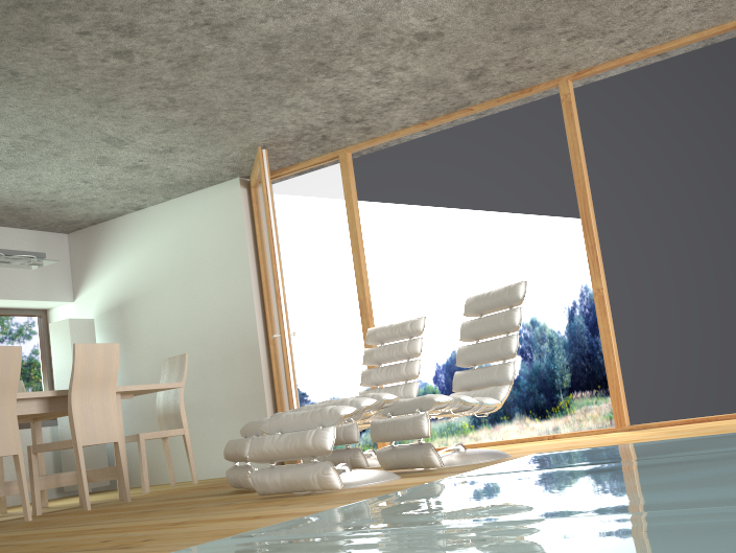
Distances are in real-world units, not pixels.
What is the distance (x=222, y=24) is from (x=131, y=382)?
4.38m

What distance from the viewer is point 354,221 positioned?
23.9 ft

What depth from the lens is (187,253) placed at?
8089 millimetres

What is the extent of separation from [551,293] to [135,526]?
3467 mm

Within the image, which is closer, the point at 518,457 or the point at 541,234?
the point at 518,457

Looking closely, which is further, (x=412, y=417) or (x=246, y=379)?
(x=246, y=379)

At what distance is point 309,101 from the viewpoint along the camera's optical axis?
6.23 meters

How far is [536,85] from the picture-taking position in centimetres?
649

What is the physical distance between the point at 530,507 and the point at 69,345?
6432 mm

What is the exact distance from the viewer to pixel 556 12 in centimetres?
530

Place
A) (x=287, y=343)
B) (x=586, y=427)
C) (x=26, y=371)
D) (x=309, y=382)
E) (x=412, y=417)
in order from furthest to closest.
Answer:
(x=309, y=382) → (x=26, y=371) → (x=287, y=343) → (x=586, y=427) → (x=412, y=417)

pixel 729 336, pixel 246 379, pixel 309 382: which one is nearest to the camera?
pixel 729 336

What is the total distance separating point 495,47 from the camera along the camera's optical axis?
5.71 metres

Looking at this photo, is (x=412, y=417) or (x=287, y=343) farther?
(x=287, y=343)

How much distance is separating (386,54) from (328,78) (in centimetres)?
46

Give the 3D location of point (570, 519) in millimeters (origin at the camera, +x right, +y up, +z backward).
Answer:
(496, -593, -2241)

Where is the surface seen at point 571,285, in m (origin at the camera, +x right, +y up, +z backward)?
(1.39, -0.06, -6.30)

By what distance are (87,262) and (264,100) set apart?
3.49m

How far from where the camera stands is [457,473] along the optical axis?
14.4 ft

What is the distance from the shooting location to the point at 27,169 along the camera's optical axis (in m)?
6.88

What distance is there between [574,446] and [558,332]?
1333mm

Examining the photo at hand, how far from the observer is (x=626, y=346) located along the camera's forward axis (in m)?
6.06

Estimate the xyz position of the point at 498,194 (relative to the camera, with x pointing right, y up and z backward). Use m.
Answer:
(0.94, 0.58, -6.64)
